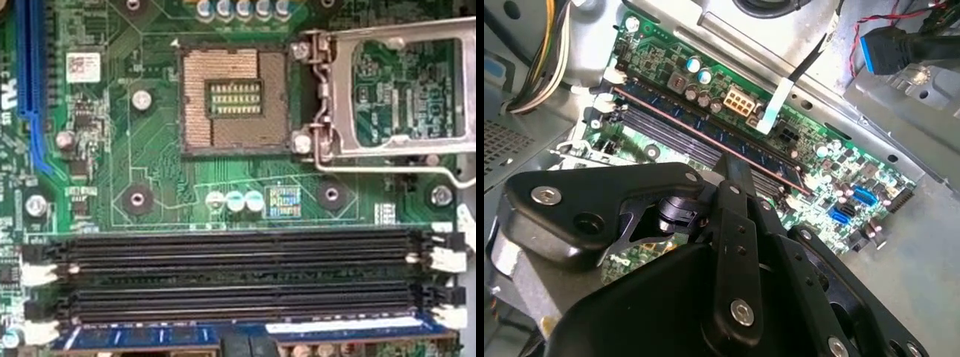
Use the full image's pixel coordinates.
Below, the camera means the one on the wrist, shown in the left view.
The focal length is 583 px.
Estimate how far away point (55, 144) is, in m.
0.222
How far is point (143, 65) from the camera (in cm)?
22.2
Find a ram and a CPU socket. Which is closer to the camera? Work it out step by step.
Ram: at (150, 337), depth ≈ 20.2 cm
CPU socket: at (234, 100), depth ≈ 22.2 cm
Depths: 20.2 < 22.2
Answer: ram
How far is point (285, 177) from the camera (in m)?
0.224
